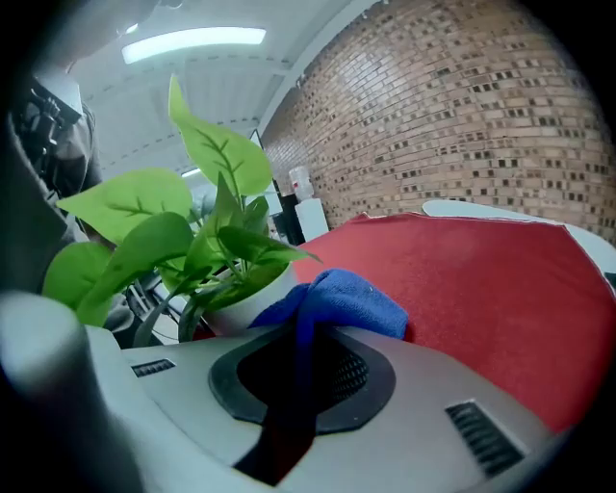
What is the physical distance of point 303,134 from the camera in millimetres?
2221

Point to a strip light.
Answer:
[192,38]

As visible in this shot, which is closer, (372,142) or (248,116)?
(372,142)

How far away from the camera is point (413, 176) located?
3.942 ft

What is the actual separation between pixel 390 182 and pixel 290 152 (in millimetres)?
2278

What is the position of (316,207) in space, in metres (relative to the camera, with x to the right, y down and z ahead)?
(0.211, -0.692, 2.493)

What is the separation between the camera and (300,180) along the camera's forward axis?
7.807 feet

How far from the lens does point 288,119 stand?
7.697ft

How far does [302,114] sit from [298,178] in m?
1.177

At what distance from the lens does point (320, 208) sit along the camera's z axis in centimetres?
252.7

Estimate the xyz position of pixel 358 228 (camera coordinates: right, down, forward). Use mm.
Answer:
(202, -67, 517)

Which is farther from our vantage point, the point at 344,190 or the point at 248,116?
the point at 248,116

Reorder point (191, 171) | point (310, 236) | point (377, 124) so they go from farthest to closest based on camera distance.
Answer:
point (191, 171) → point (310, 236) → point (377, 124)

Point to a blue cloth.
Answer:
(341, 299)

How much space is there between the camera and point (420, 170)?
1.119 m

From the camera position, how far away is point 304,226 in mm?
2610

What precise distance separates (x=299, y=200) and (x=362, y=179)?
1242mm

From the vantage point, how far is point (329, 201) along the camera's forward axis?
2496 millimetres

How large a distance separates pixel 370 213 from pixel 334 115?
147.2 cm
